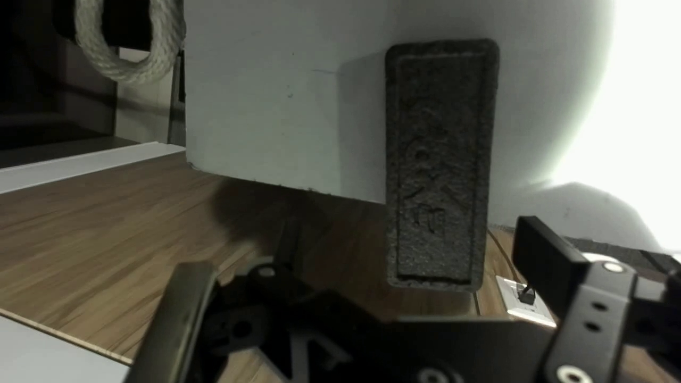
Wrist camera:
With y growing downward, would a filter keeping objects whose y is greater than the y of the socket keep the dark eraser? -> no
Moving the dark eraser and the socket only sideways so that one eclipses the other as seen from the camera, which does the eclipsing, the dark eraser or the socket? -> the dark eraser
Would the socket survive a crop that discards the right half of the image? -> no
